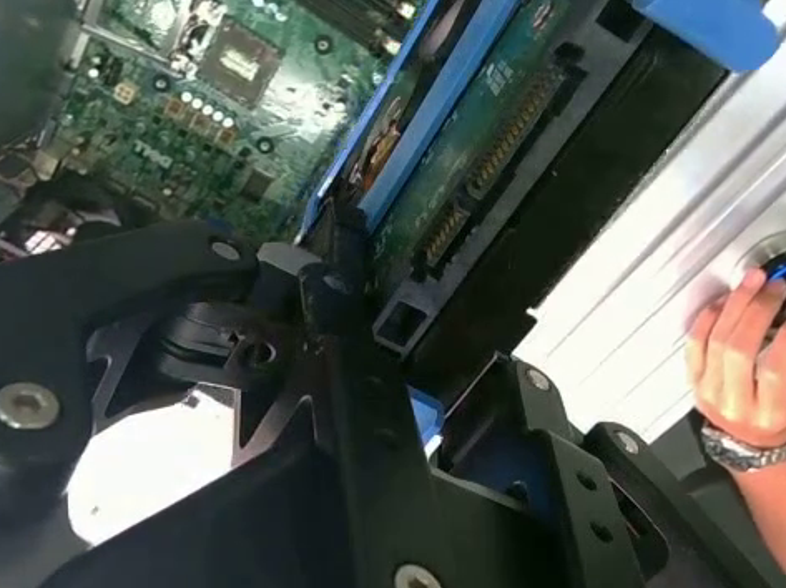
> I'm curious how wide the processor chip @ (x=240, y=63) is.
roughly 4.0 cm
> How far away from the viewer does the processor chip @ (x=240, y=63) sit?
roughly 40.4 cm
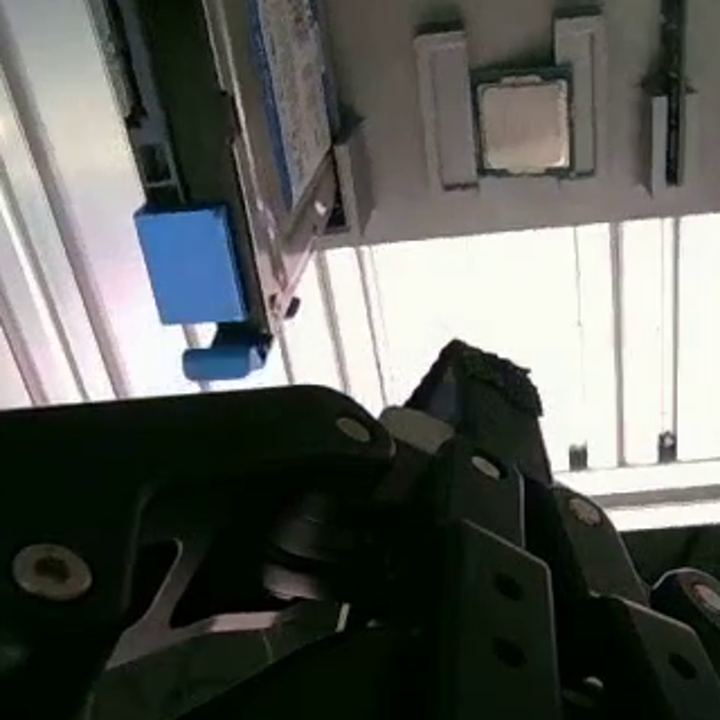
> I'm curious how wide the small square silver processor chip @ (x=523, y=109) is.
roughly 3.1 cm
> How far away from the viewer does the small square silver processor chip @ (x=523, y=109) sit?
roughly 31.4 cm
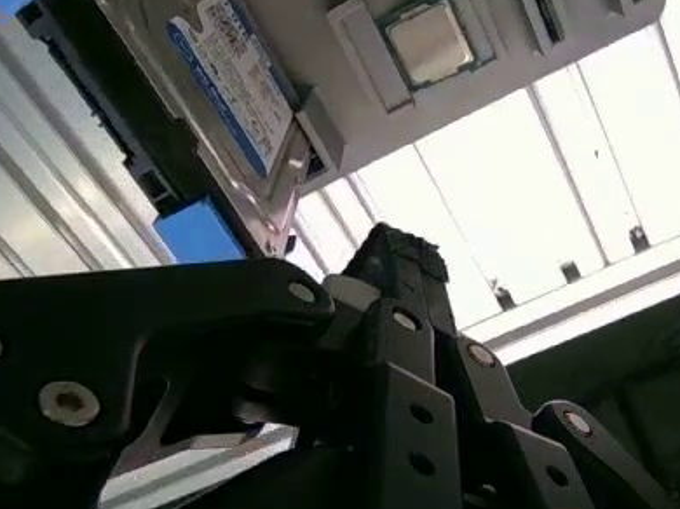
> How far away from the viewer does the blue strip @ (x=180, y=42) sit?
roughly 21.9 cm
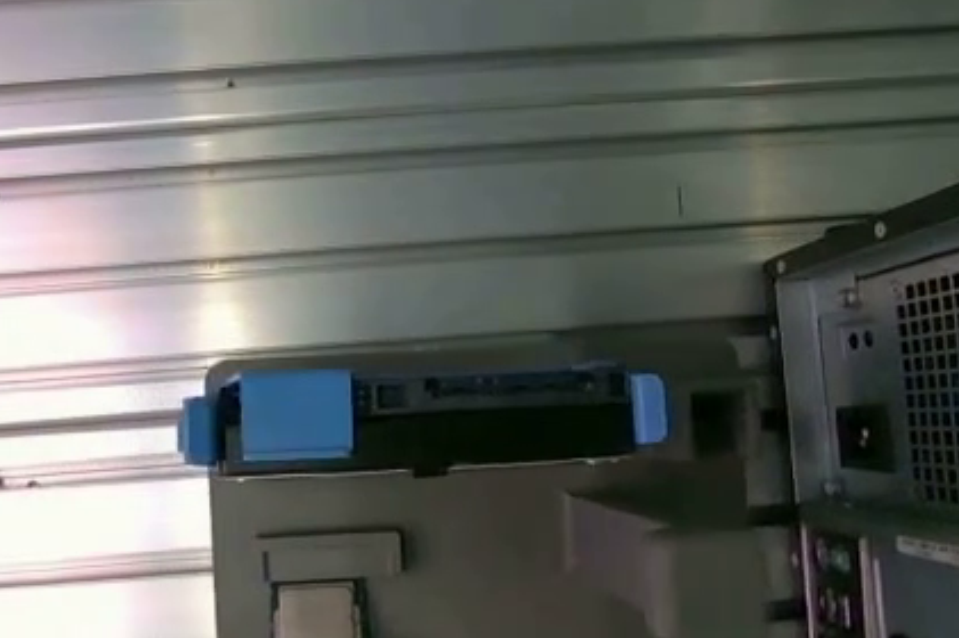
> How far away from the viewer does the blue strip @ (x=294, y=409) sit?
roughly 21.3 cm
